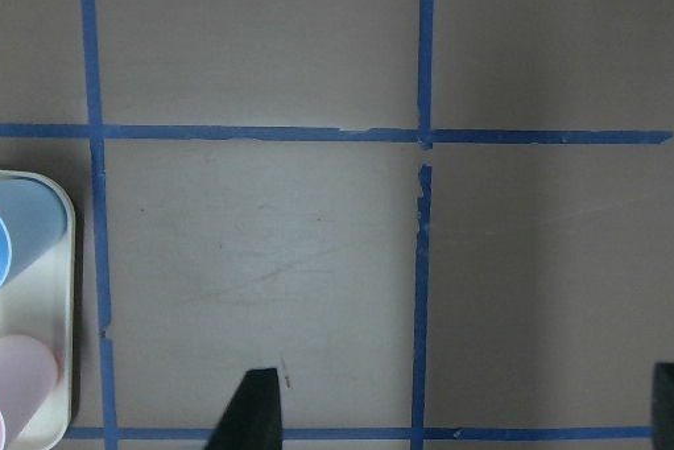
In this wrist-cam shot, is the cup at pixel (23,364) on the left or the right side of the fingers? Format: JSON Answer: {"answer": "left"}
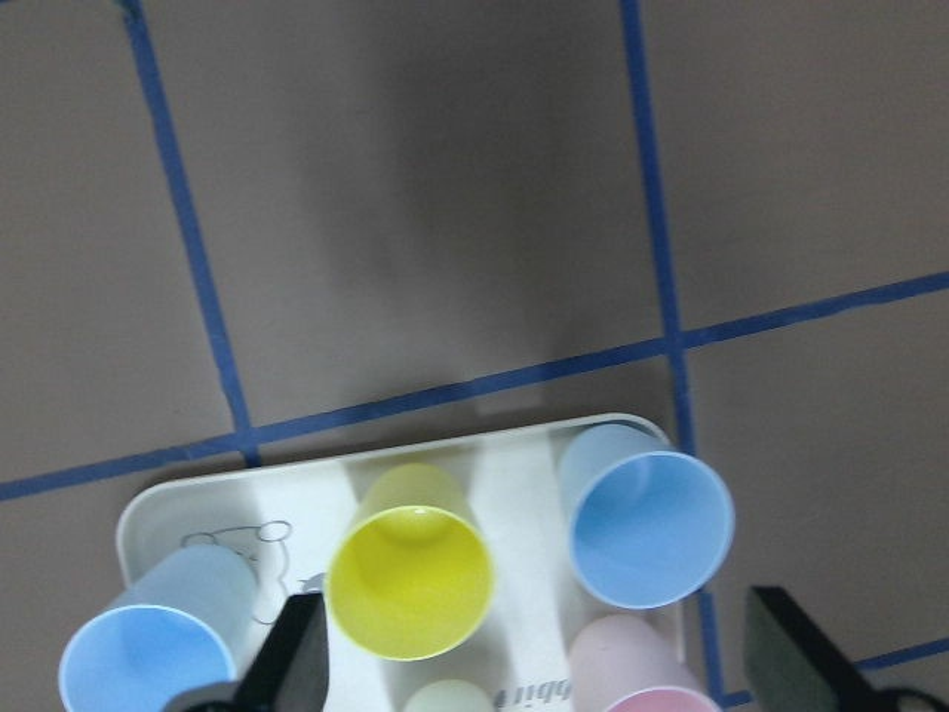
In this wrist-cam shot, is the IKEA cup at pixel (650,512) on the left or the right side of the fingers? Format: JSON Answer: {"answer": "right"}
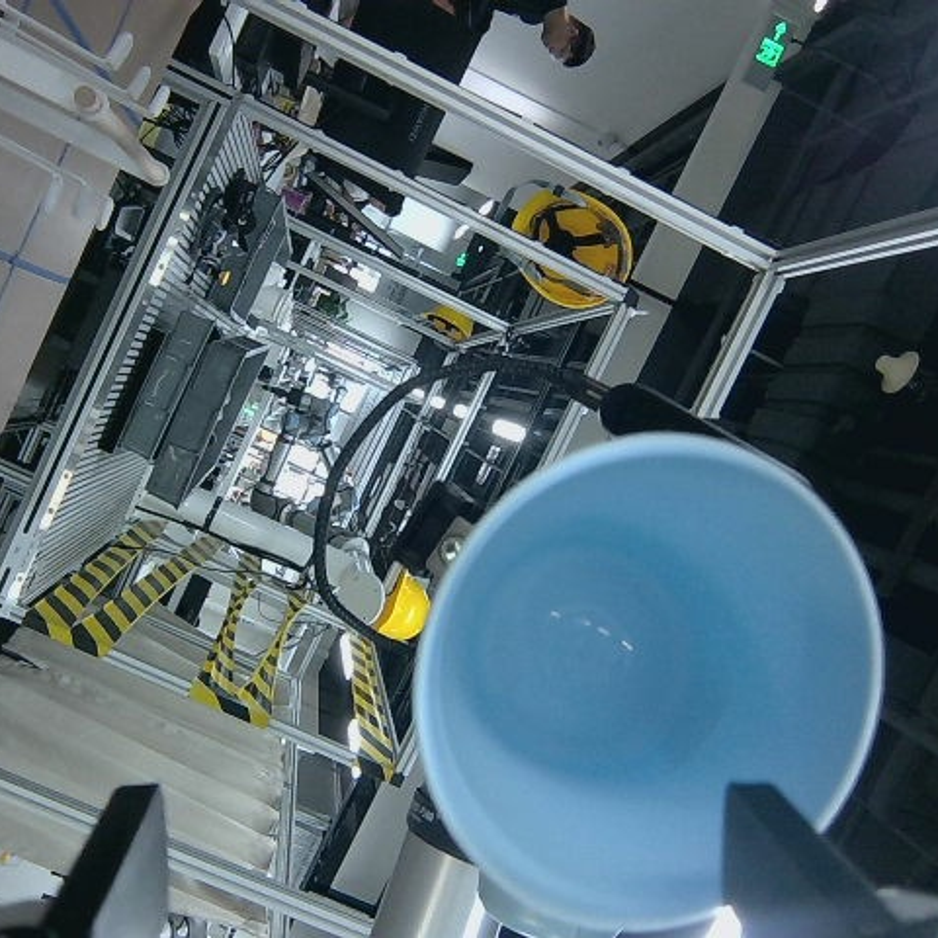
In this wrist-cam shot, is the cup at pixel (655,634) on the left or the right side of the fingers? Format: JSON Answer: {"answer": "right"}
